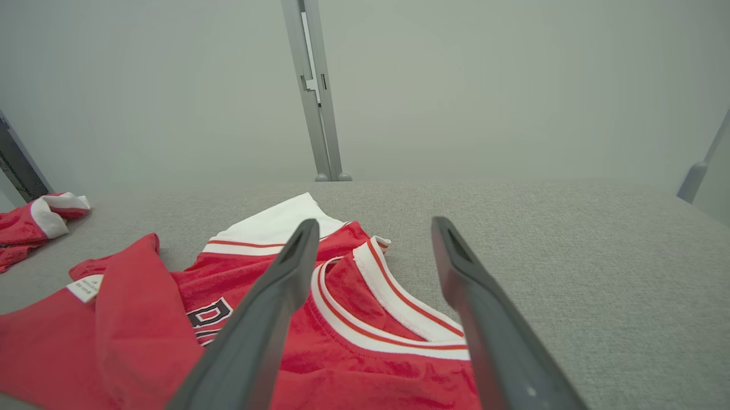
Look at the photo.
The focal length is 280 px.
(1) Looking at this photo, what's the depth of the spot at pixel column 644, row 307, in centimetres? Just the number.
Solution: 21.1
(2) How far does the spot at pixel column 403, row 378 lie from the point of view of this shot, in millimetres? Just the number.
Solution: 166
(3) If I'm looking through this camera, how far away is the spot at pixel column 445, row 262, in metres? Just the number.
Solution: 0.089
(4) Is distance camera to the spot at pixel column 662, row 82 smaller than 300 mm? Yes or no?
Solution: no
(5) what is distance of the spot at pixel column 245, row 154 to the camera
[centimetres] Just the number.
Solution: 81.0
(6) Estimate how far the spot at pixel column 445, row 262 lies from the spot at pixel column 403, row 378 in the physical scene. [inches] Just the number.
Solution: 4.5
